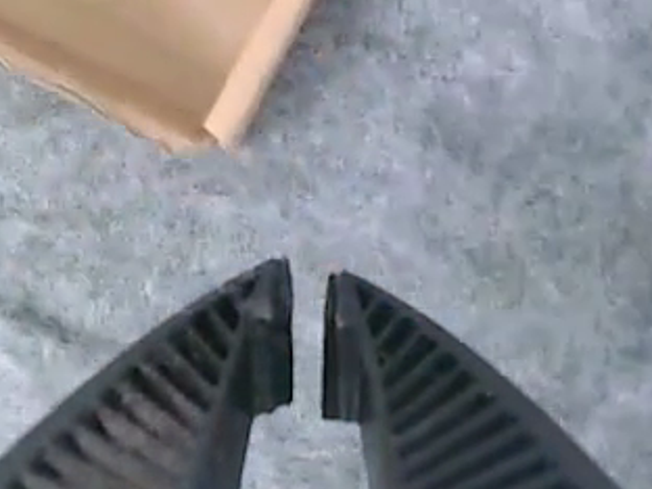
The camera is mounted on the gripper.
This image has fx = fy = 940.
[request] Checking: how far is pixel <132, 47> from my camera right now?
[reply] 207 mm.
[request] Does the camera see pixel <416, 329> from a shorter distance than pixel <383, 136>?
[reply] Yes.
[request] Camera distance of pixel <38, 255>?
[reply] 207 mm.
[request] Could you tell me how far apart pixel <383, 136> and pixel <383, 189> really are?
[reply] 12 mm.
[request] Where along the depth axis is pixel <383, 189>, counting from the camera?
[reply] 207 mm.
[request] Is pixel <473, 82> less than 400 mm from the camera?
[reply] Yes.
